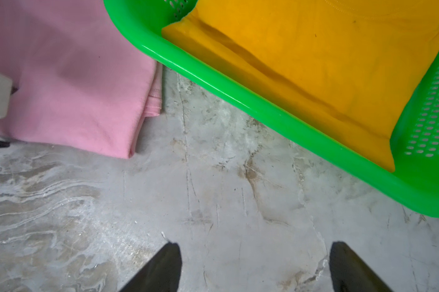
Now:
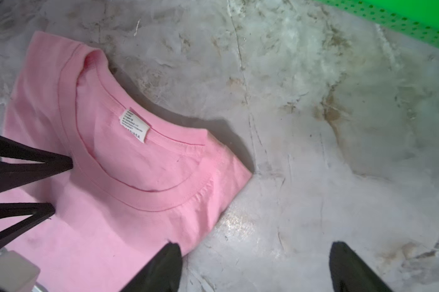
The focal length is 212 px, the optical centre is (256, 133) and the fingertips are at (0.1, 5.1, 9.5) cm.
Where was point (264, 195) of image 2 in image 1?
[194, 239]
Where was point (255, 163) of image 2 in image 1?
[189, 211]
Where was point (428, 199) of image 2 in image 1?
[311, 237]
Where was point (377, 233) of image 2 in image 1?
[278, 266]
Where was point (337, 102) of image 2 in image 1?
[254, 165]
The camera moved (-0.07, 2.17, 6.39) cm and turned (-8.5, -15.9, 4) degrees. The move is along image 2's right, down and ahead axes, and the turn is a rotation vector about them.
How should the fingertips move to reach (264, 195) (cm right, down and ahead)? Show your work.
In image 1: (194, 239)
Lens distortion: small
Without the rotation = (194, 239) rotated by (8.5, 15.9, -4) degrees = (262, 201)
Disparity in y = 201 - 195 = 6 px, too small to triangulate
Estimated depth ≈ 20.3 cm
Right of the camera ≈ 0.8 cm
Down from the camera ≈ 5.6 cm
From the fingertips = (right, down, depth) - fingertips = (0.8, 5.6, 20.3) - (0.1, 5.1, 9.5) = (0.7, 0.5, 10.8) cm
If I closed now, would that point be between the fingertips? no
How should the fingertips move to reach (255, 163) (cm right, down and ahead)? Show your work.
In image 1: (189, 211)
Lens distortion: small, but non-square pixels can throw off triangulation
Estimated depth ≈ 20.4 cm
Right of the camera ≈ -0.1 cm
Down from the camera ≈ 2.7 cm
From the fingertips = (right, down, depth) - fingertips = (-0.1, 2.7, 20.4) - (0.1, 5.1, 9.5) = (-0.2, -2.4, 10.9) cm
If I closed now, would that point be between the fingertips? no
